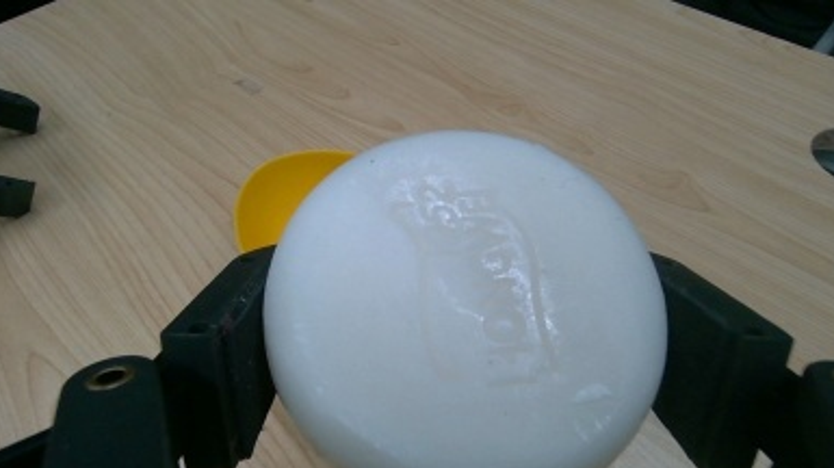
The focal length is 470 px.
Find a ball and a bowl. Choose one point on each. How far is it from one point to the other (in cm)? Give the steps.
Ball: pixel (464, 315), depth ≈ 7.1 cm
Bowl: pixel (278, 193), depth ≈ 20.1 cm
Offset in the image plane ≈ 7.4 cm
Depth offset = 20.1 − 7.1 = 13.0 cm
Distance = √(offset in the image plane² + depth offset²) = √(7.4² + 13.0²) = 15.0 cm
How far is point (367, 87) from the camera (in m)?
0.313
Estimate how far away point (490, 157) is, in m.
0.083
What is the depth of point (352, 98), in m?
0.307
